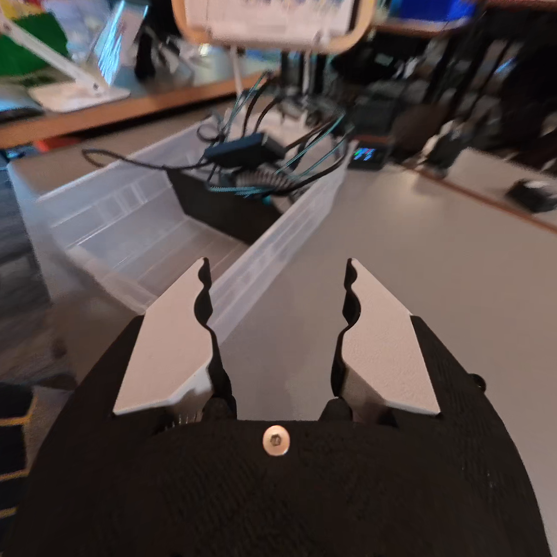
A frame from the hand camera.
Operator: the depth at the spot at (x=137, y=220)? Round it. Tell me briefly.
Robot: 32 centimeters or so.
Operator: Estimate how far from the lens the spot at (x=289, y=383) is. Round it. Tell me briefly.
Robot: Maybe 22 centimeters.
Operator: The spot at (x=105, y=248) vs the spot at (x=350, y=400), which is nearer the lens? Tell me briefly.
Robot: The spot at (x=350, y=400) is closest.
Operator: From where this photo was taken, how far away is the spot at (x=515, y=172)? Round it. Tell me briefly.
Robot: Around 44 centimeters.
